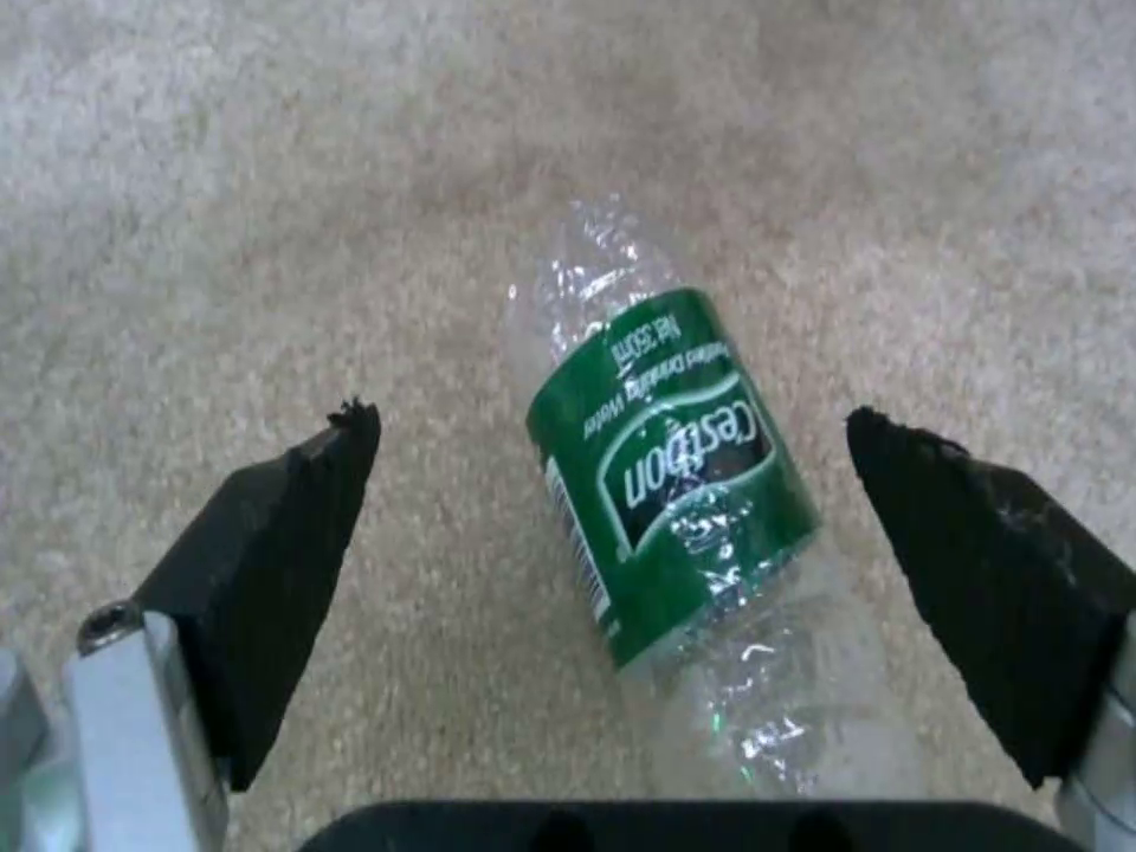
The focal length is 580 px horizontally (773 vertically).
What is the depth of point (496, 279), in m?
0.221
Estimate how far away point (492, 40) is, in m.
0.278
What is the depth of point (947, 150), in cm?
26.7
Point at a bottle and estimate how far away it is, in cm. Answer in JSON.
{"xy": [743, 643], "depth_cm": 11.9}
